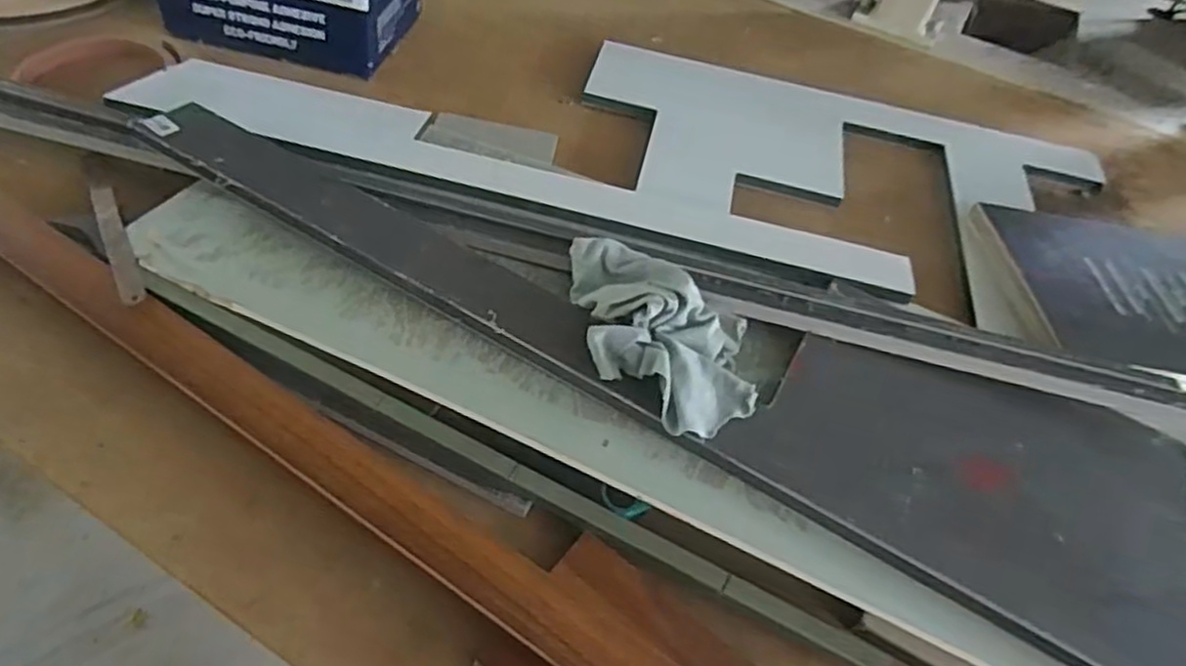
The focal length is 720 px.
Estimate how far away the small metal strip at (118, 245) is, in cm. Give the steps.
Opposite edges: (94, 184), (137, 304)
Real size ≈ 11.8 cm
Apparent size = √((137 - 94)² + (304 - 184)²) = 127 px
Depth = focal length × real size / apparent size = 720 × 11.8 / 127 = 66.9 cm
